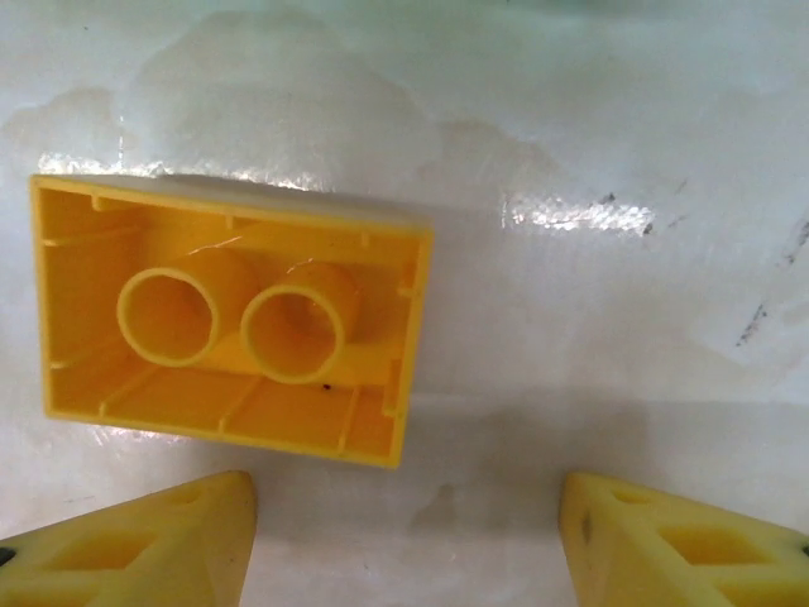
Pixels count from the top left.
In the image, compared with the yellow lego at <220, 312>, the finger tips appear lower.
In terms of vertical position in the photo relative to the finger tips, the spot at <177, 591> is further down.
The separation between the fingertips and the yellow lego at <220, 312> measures 51 mm.
